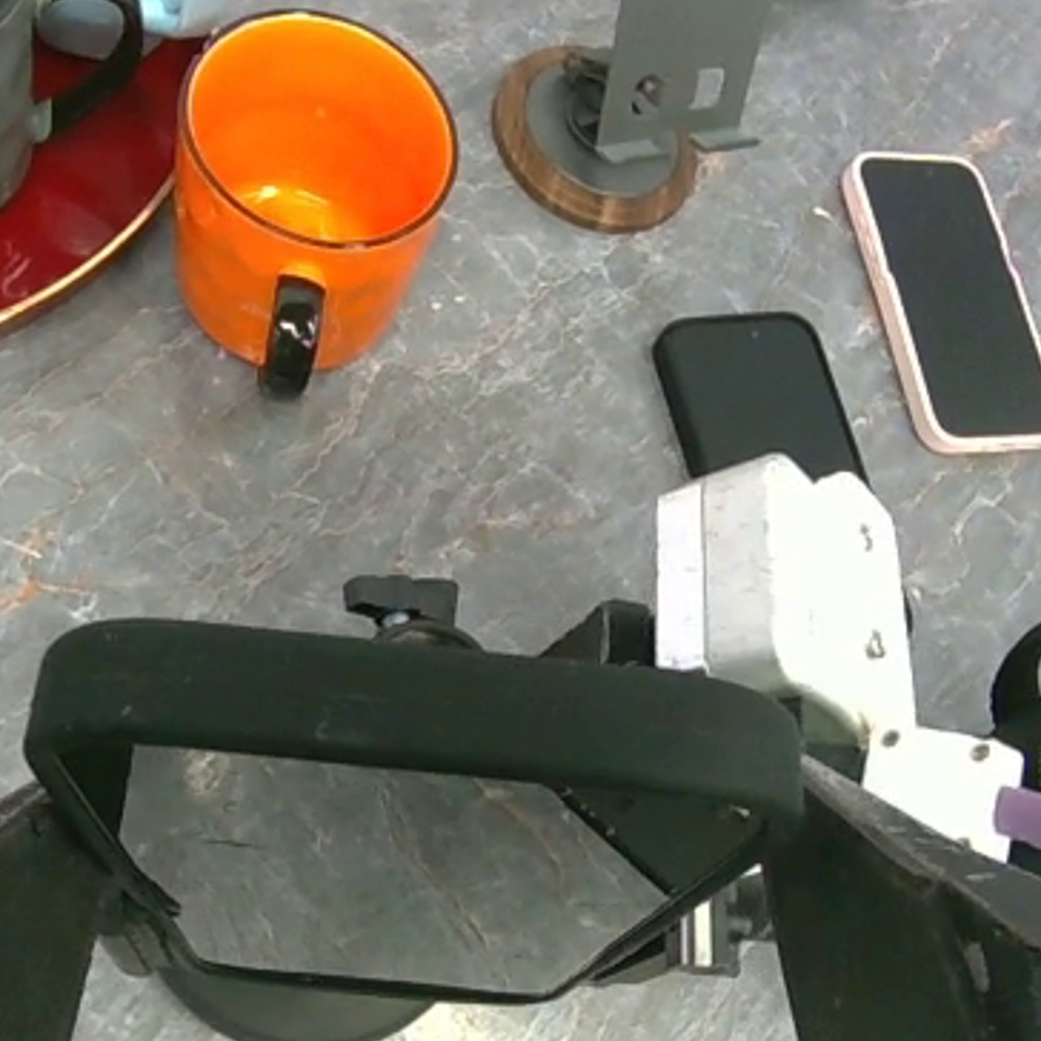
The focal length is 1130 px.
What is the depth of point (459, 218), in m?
0.455
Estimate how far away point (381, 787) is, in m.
0.115
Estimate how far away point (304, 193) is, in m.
0.420
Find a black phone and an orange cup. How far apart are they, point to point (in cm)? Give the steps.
Black phone: at (750, 384), depth ≈ 45.8 cm
Orange cup: at (316, 130), depth ≈ 39.6 cm
Gap in the image plane ≈ 18.7 cm
Depth gap = 45.8 - 39.6 = 6.2 cm
Straight-line distance = √(gap in the image plane² + depth gap²) = √(18.7² + 6.2²) = 19.7 cm
